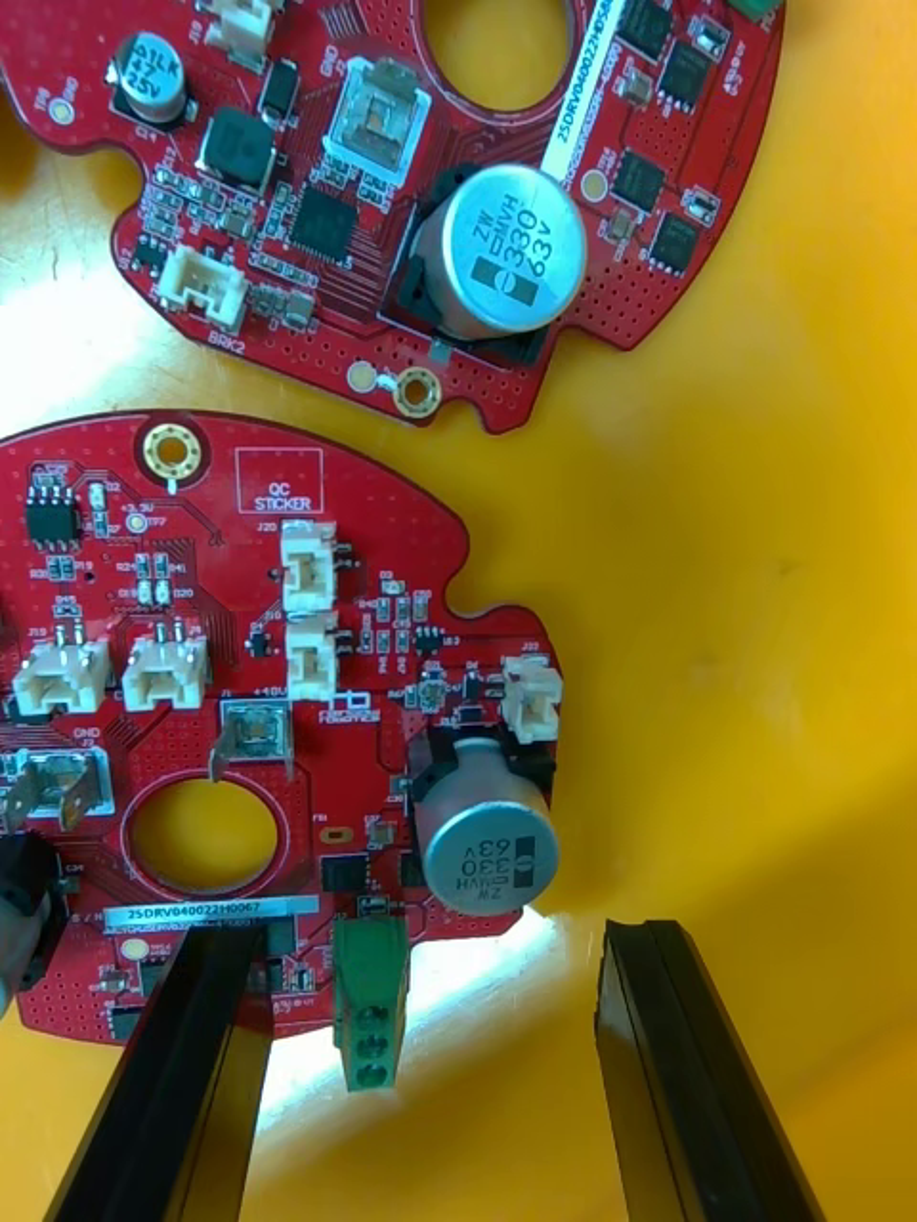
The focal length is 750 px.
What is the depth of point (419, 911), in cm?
10.5
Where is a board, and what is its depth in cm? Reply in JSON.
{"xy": [180, 531], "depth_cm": 8.4}
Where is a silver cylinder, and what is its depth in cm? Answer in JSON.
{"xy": [478, 837], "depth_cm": 8.2}
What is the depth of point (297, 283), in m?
0.084
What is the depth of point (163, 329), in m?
0.089
